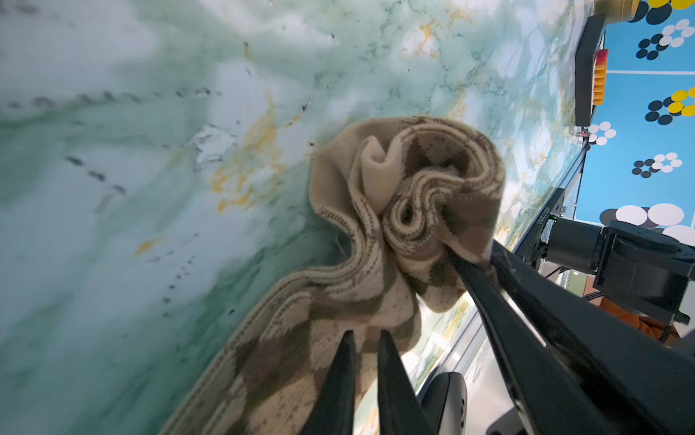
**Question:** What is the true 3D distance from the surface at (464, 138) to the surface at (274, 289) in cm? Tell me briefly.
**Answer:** Around 8.2 centimetres.

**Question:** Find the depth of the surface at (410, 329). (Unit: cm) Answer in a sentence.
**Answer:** The camera is 12.4 centimetres from the surface at (410, 329).

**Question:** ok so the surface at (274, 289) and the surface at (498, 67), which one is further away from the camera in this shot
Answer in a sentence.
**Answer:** The more distant is the surface at (498, 67).

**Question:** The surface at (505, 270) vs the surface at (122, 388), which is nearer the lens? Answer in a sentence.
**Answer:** The surface at (122, 388) is nearer the lens.

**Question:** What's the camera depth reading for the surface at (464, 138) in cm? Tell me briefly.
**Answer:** Close to 8.5 centimetres.

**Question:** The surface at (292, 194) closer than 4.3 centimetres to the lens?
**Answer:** no

